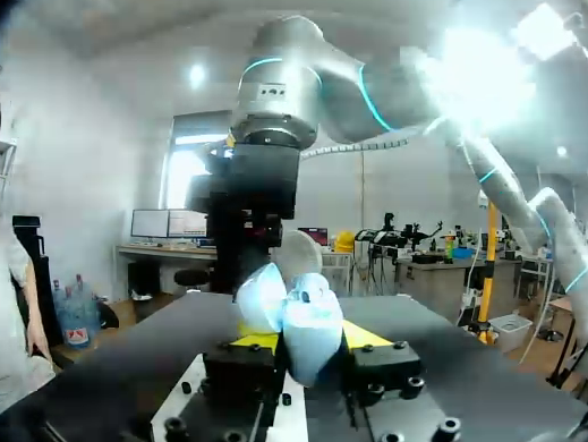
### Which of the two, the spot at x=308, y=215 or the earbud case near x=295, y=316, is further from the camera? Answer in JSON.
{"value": "spot at x=308, y=215"}

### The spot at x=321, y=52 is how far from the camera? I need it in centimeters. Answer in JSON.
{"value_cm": 24}

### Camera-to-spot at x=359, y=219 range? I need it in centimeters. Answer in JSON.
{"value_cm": 275}

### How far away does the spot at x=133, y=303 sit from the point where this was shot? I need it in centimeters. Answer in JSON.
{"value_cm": 174}

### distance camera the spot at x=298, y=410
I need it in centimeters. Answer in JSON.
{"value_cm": 20}

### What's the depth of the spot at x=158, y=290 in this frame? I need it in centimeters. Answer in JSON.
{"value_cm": 254}

